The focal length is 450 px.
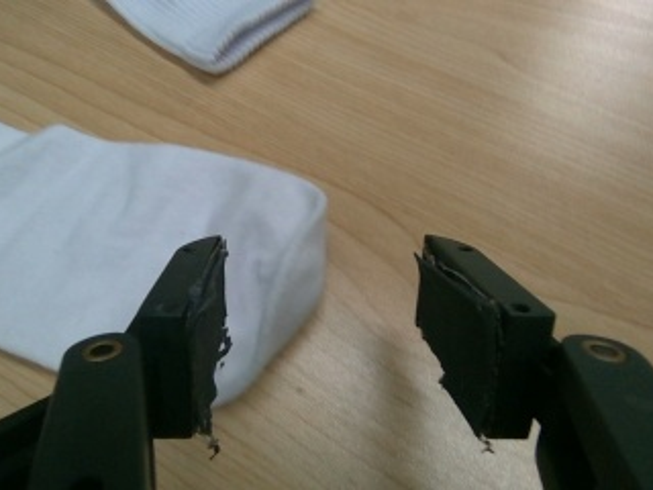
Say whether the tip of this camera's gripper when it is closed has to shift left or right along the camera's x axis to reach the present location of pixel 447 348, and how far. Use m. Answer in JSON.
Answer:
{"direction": "right", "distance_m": 0.025}

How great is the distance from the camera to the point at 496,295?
7.6 centimetres

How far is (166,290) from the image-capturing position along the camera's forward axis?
7.4 centimetres

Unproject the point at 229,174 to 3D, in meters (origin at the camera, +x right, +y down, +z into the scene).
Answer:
(-0.033, -0.024, 0.148)

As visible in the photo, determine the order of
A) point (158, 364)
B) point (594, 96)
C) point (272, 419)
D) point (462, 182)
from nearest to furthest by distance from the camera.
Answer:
point (158, 364) → point (272, 419) → point (462, 182) → point (594, 96)

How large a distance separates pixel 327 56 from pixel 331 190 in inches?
2.85

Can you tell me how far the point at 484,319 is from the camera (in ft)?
0.24

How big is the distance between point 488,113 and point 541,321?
12.8 centimetres

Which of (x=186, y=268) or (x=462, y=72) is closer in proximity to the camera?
(x=186, y=268)

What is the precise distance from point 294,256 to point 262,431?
0.165ft

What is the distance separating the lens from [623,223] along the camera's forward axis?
156 mm

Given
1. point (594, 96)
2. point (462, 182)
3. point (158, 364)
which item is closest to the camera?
point (158, 364)

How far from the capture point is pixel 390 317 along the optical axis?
0.445ft

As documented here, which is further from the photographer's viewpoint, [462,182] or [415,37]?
[415,37]

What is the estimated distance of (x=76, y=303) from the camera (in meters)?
0.13

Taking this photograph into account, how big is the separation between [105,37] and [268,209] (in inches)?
5.20

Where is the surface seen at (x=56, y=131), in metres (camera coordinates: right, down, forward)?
(-0.102, -0.043, 0.158)

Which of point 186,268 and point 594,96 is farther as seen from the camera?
point 594,96

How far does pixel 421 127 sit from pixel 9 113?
169 mm

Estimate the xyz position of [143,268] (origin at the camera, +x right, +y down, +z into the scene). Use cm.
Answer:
(-5.7, 0.7, 13.4)

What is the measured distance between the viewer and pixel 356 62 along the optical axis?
0.630 feet

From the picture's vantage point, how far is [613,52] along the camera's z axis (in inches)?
7.80

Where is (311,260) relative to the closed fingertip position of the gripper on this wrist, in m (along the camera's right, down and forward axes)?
(-0.003, -0.002, 0.026)

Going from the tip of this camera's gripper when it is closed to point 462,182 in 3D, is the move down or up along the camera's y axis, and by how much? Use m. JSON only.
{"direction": "up", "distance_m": 0.028}

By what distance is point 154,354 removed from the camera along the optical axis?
0.07 meters

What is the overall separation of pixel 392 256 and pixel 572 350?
0.08 meters

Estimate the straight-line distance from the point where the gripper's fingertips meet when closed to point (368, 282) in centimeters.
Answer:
3.3
